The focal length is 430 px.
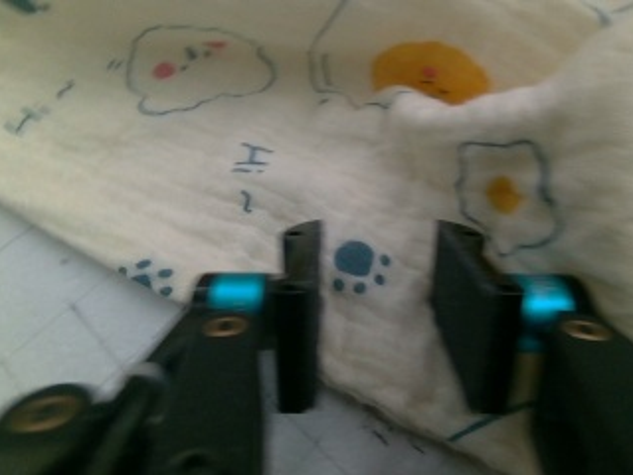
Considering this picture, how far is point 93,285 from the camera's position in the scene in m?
0.120

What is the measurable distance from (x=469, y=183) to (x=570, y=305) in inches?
1.36

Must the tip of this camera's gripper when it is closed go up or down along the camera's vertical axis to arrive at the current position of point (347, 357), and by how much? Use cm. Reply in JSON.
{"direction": "down", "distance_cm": 2.2}

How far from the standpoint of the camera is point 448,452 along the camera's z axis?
9.2 centimetres

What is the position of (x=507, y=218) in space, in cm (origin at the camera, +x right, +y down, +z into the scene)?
(4.1, -0.4, 9.1)

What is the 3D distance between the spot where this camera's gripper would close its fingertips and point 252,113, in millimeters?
62

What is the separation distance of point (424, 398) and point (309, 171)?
0.062 meters

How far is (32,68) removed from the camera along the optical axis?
164mm

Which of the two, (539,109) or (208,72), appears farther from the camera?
(208,72)

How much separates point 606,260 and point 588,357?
0.077 ft

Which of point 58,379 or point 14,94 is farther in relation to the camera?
point 14,94

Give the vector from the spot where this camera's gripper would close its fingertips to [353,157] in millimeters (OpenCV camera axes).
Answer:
(-6, -28, 5)

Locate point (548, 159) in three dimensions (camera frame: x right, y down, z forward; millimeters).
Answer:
(47, -16, 84)

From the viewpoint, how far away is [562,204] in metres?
0.082

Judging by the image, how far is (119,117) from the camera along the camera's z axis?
0.143 metres

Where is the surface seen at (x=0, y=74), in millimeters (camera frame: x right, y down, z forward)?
(-120, -62, 167)

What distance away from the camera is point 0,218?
0.443 ft

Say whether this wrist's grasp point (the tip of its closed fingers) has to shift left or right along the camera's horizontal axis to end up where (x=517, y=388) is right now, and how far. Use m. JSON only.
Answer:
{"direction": "right", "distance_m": 0.020}

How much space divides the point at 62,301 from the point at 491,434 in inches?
4.34

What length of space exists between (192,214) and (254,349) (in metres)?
0.054

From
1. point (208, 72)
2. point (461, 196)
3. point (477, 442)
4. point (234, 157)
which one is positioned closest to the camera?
point (477, 442)

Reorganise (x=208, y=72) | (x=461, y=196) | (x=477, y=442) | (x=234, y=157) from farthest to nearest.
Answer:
1. (x=208, y=72)
2. (x=234, y=157)
3. (x=461, y=196)
4. (x=477, y=442)

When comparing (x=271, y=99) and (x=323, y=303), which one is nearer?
(x=323, y=303)

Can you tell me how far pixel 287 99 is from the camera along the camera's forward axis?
0.138 meters

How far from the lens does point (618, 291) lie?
74 millimetres

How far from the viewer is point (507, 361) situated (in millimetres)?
71
